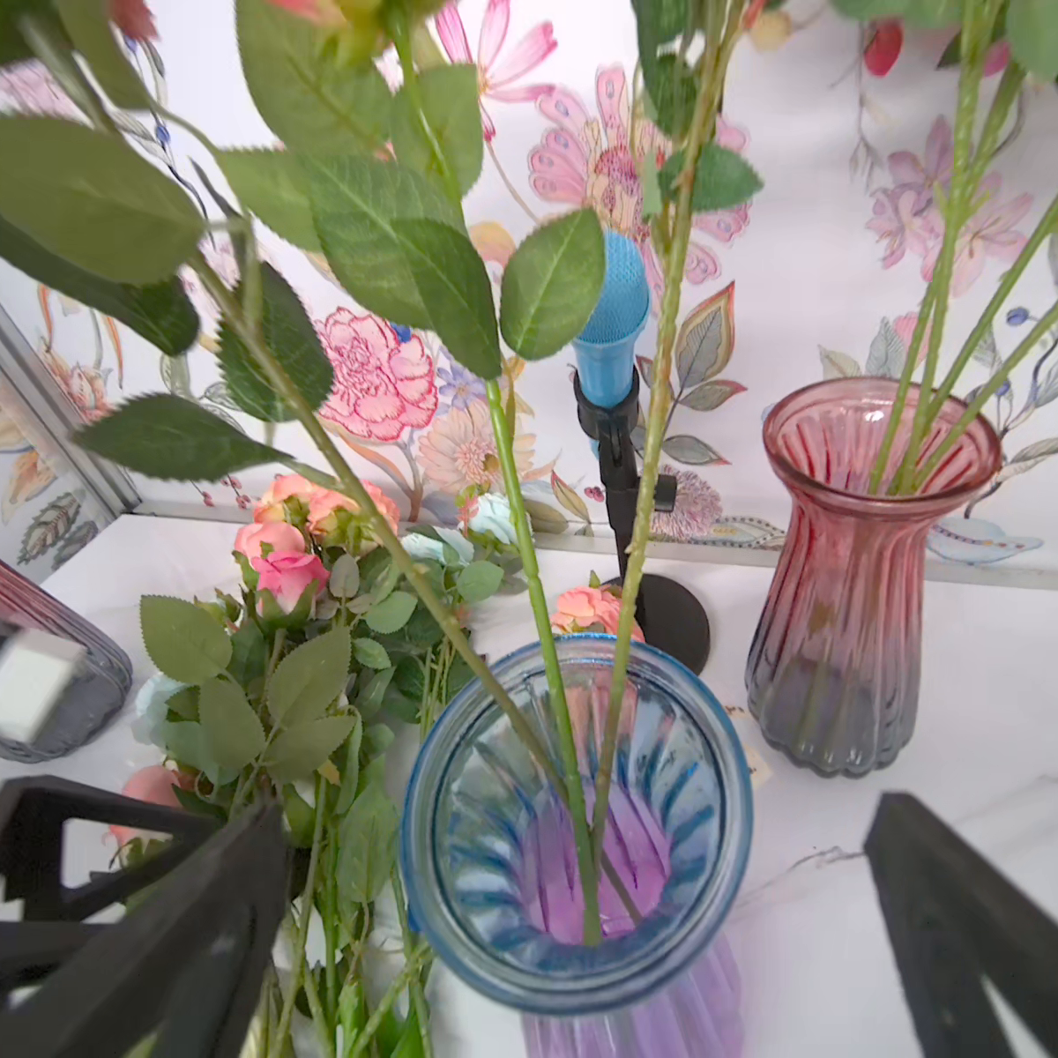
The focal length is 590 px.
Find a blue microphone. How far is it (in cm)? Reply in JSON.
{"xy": [608, 336], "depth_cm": 28.9}
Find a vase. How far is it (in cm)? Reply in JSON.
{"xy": [637, 997], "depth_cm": 13.3}
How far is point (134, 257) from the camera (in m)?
0.12
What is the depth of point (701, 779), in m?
0.18
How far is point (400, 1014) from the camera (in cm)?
31.0
